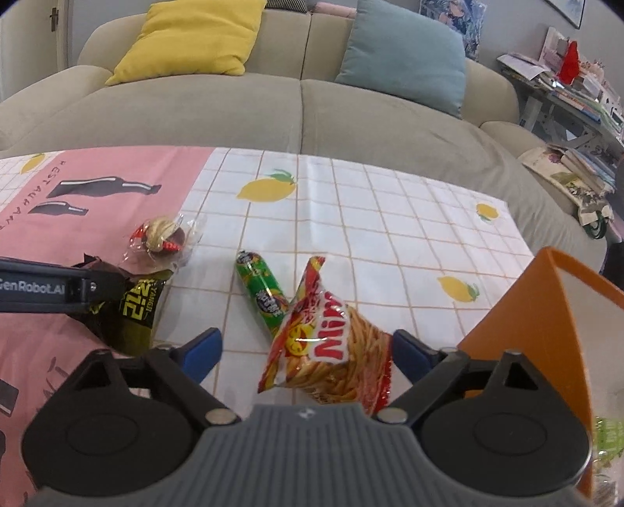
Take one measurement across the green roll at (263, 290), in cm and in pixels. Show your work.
Physical size ~ 2.2 cm
Edge pixels: (250, 298), (277, 282)
Apparent size = sqrt((277 - 250)**2 + (298 - 282)**2) = 31 px
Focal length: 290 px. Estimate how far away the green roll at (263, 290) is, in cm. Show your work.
Depth = focal length * physical size / apparent size = 290 * 2.2 / 31 = 20.6 cm
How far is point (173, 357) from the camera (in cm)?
8.9
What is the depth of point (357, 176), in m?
0.38
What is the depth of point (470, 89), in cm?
88.6
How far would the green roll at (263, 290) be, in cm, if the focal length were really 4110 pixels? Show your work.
Depth = focal length * physical size / apparent size = 4110 * 2.2 / 31 = 291.7 cm
